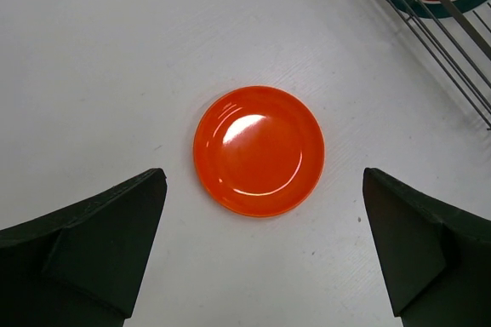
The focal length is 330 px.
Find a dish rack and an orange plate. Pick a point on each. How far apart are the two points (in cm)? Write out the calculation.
Dish rack: at (488, 48), depth ≈ 34.9 cm
Orange plate: at (259, 151), depth ≈ 39.0 cm
Offset in the image plane ≈ 26.7 cm
Depth offset = 39.0 - 34.9 = 4.1 cm
Straight-line distance = √(offset in the image plane² + depth offset²) = √(26.7² + 4.1²) = 27.0 cm
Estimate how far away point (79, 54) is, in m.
0.38
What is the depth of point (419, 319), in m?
0.09
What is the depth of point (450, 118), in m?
0.45
